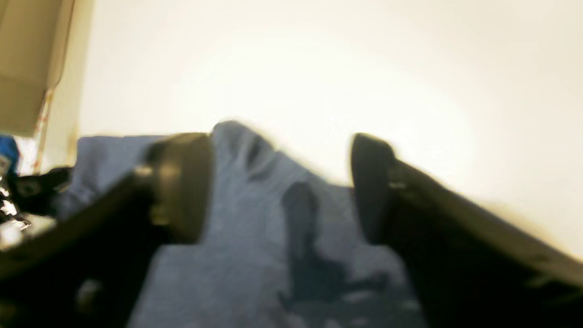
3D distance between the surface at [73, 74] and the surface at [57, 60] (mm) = 74
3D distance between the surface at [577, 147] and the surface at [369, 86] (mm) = 130
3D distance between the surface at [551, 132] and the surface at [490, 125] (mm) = 31
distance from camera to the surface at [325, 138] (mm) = 222
